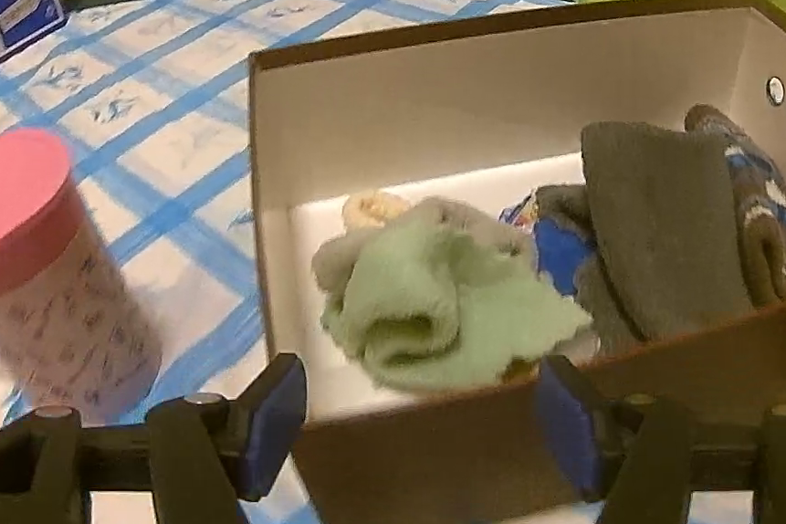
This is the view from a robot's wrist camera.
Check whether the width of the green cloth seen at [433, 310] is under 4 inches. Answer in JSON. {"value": true}
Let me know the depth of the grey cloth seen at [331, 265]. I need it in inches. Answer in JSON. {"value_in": 13.4}
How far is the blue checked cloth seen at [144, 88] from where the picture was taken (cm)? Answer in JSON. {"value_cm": 58.9}
